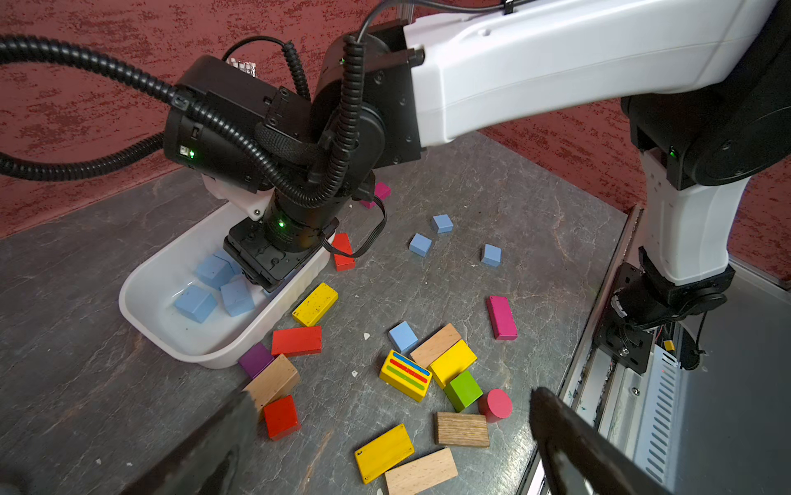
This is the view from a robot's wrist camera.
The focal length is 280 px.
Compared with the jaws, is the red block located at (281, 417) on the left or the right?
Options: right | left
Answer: left
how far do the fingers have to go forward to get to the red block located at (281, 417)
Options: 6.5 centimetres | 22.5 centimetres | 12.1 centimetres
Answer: 12.1 centimetres
